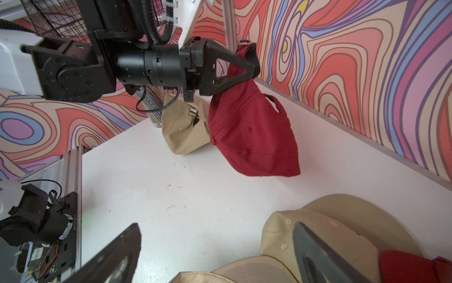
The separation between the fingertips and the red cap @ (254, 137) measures eighteen centimetres.
